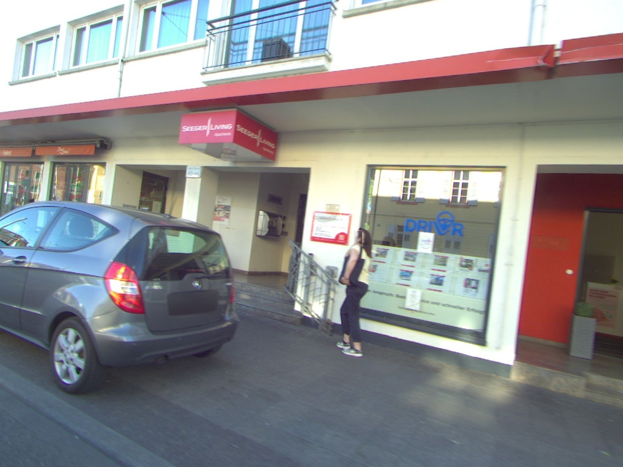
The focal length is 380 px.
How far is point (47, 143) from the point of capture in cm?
1060

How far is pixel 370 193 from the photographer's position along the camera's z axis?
21.8ft

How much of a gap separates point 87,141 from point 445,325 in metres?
9.06

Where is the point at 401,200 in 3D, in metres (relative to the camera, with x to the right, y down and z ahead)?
(2.53, -0.90, 11.13)

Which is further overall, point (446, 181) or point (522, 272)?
point (446, 181)

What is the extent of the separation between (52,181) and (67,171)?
1.93 ft

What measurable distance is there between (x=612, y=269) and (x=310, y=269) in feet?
36.8

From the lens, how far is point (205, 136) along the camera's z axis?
623 centimetres

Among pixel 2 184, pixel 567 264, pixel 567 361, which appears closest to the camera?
pixel 567 361

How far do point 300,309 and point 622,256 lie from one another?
38.2 ft

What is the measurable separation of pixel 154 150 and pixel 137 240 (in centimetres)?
633

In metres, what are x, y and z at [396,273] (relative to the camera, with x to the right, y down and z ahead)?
(1.38, 0.63, 6.41)

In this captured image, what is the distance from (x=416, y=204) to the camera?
11.7 metres

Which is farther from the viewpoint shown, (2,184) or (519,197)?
(2,184)

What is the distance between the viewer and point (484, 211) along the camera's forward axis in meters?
10.4

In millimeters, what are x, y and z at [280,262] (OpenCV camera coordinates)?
(-892, 819, 11047)

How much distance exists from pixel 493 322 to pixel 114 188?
8776mm

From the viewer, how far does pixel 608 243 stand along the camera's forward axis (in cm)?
1288

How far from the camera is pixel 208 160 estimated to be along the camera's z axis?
799 cm

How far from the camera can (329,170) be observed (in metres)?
6.66

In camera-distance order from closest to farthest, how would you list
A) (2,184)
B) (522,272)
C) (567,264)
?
(522,272) < (567,264) < (2,184)

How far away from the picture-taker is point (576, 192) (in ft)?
22.2

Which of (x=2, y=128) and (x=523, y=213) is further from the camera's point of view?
(x=2, y=128)
